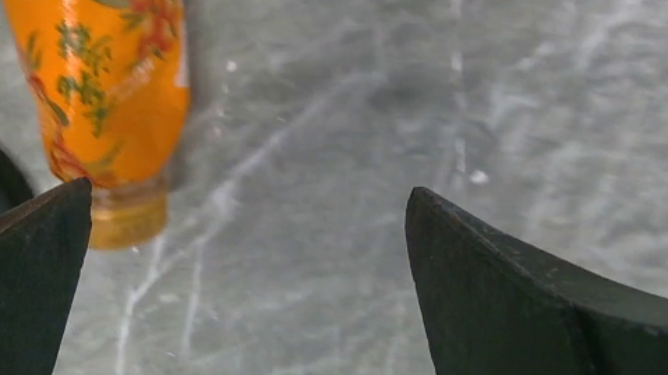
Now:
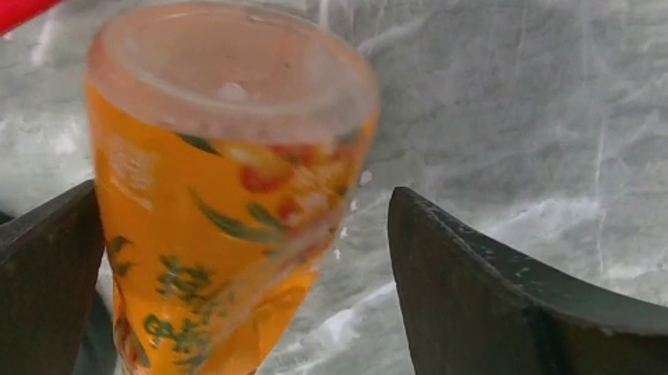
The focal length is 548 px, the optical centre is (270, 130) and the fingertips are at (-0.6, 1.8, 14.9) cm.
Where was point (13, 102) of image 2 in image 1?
out of view
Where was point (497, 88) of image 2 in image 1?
out of view
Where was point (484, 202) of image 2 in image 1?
[313, 79]
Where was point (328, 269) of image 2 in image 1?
[210, 145]
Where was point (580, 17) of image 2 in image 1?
out of view
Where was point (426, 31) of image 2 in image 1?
out of view
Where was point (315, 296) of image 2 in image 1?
[203, 170]
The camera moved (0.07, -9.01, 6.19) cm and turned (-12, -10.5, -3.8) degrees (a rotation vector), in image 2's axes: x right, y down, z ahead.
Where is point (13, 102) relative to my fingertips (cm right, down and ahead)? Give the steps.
Match in image 1: out of view, so can't triangulate
Depth ≈ 16.4 cm
Right of the camera = (x − centre x) × depth / focal length = (13 − 270) × 16.4 / 548 = -7.7 cm
Down from the camera = (y − centre y) × depth / focal length = (102 − 130) × 16.4 / 548 = -0.8 cm
Offset = (right, down, depth) − fingertips = (-7.7, -0.8, 16.4) − (-0.6, 1.8, 14.9) = (-7.1, -2.6, 1.5) cm
If I closed now, would that point be between the fingertips? no
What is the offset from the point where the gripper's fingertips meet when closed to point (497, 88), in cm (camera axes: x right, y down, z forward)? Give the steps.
Match in image 1: out of view, so can't triangulate
Depth ≈ 14.7 cm
Right of the camera = (x − centre x) × depth / focal length = (497 − 270) × 14.7 / 548 = 6.1 cm
Down from the camera = (y − centre y) × depth / focal length = (88 − 130) × 14.7 / 548 = -1.1 cm
Offset = (right, down, depth) − fingertips = (6.1, -1.1, 14.7) − (-0.6, 1.8, 14.9) = (6.7, -2.9, -0.2) cm
If I closed now, would that point be between the fingertips? no
